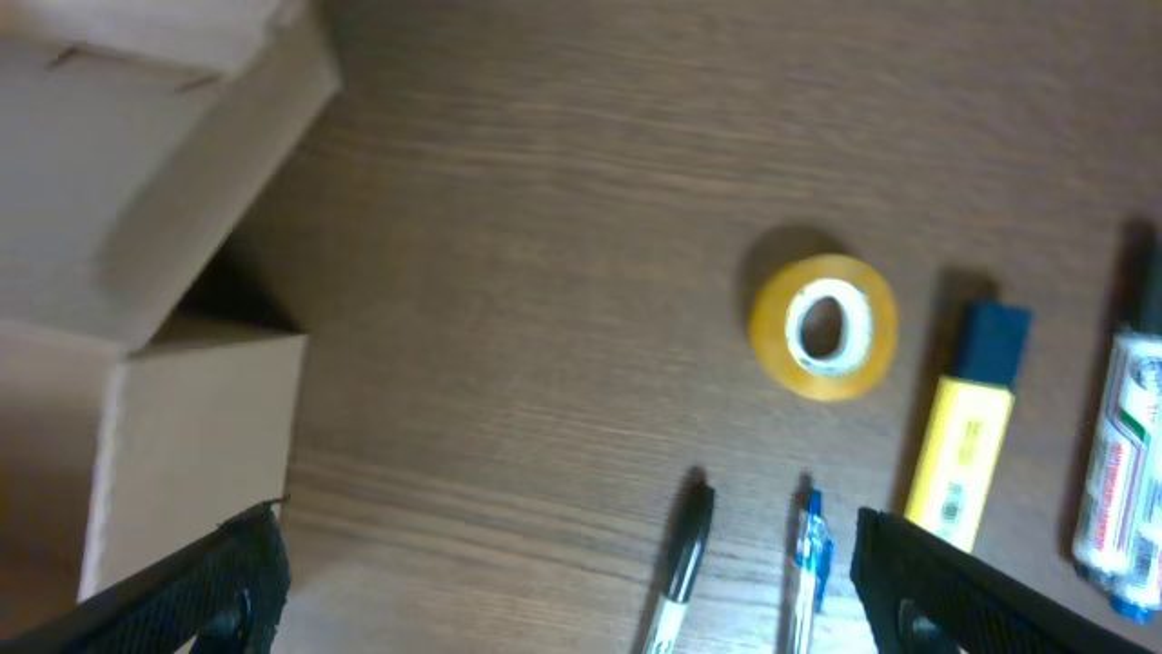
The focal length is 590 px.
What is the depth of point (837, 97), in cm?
24.4
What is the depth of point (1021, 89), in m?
0.239
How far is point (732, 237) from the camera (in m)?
0.251
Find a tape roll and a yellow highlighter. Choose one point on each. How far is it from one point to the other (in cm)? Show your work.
Tape roll: at (828, 378), depth ≈ 23.4 cm
Yellow highlighter: at (974, 389), depth ≈ 23.2 cm
Difference across the image ≈ 5.7 cm
Depth difference = 23.4 − 23.2 = 0.2 cm
Total distance = √(difference across the image² + depth difference²) = √(5.7² + 0.2²) = 5.7 cm
